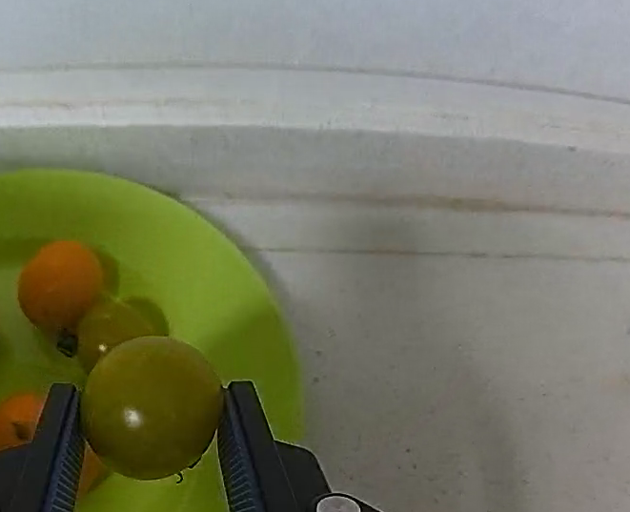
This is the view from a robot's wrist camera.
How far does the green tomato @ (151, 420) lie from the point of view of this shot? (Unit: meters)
roughly 0.103 meters
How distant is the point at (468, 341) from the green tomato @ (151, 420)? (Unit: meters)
roughly 0.169 meters
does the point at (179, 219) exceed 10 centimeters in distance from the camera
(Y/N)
Y
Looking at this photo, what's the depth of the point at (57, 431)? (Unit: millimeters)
roughly 94 millimeters
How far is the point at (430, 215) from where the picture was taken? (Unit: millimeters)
roughly 283 millimeters
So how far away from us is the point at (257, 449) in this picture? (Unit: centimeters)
roughly 9.6 centimeters
